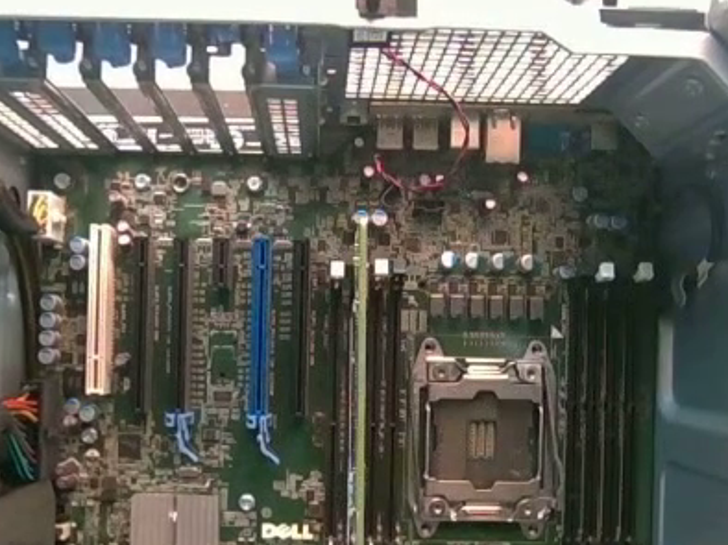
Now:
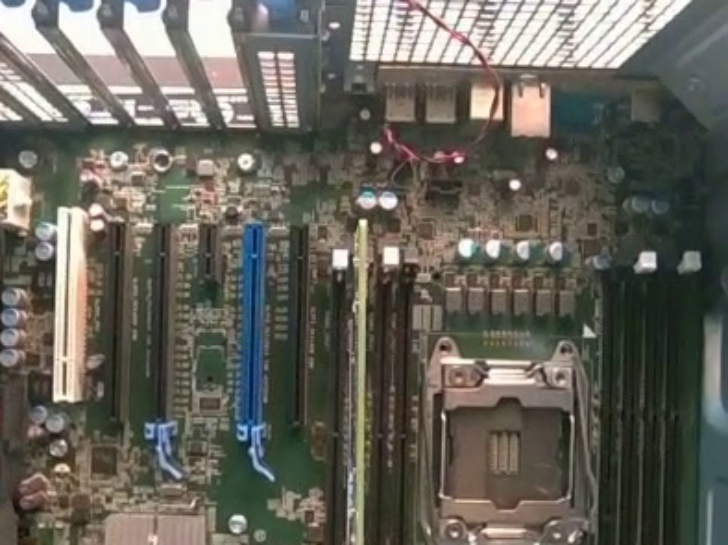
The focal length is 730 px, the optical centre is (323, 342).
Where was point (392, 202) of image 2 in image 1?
[383, 219]
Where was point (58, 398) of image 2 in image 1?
[90, 391]
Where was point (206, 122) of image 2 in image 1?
[219, 149]
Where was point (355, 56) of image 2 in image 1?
[350, 94]
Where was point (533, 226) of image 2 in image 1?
[506, 240]
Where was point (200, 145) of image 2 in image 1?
[214, 168]
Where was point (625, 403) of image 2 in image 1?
[588, 396]
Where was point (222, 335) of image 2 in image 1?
[233, 336]
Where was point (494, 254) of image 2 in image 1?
[472, 264]
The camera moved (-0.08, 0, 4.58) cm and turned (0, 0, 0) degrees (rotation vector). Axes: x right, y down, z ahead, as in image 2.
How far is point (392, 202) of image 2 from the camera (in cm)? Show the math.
Match in image 1: (383, 219)
Lens distortion: small
Without the rotation = (383, 219) rotated by (0, 0, 0) degrees = (383, 219)
Disparity in y = 219 - 202 = 17 px
Pixels from centre = 219 - 342 = -123 px
Depth = (focal length * move down - pixels from centre * move ahead) / disparity = (730 * 0 - (-123) * 4.58) / 17 = (0 - (-563.34)) / 17 = 563.34 / 17 = 33.1 cm
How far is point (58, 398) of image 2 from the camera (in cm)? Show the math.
Match in image 1: (90, 391)
Lens distortion: small
Without the rotation = (90, 391) rotated by (0, 0, 0) degrees = (90, 391)
Disparity in x = 90 - 58 = 32 px
Pixels from centre = 90 - 323 = -233 px
Depth = (focal length * move right - pixels from centre * move ahead) / disparity = (730 * (-0.08) - (-233) * 4.58) / 32 = (-58.4 - (-1067.14)) / 32 = 1008.74 / 32 = 31.5 cm
